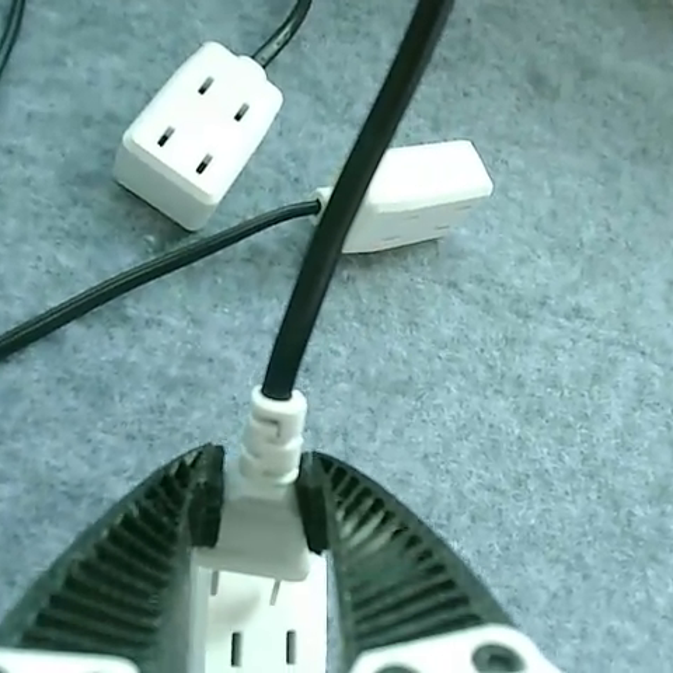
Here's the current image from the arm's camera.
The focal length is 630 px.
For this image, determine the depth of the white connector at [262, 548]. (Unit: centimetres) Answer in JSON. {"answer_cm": 11.7}
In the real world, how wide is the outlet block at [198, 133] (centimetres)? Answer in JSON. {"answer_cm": 2.8}
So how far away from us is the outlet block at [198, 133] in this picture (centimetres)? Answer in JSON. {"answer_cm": 16.7}
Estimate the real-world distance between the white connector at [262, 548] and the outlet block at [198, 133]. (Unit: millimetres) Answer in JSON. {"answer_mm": 107}
